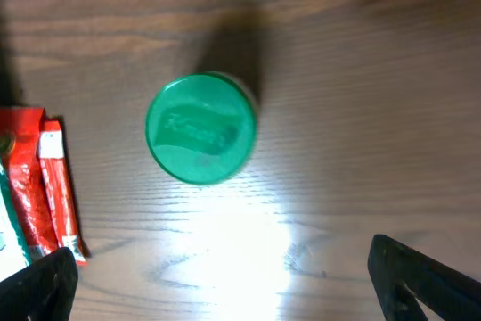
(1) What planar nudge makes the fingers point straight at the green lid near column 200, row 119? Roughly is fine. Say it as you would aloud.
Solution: one centimetre left, then two centimetres up
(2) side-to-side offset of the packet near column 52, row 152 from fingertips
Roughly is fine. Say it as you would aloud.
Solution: sixteen centimetres left
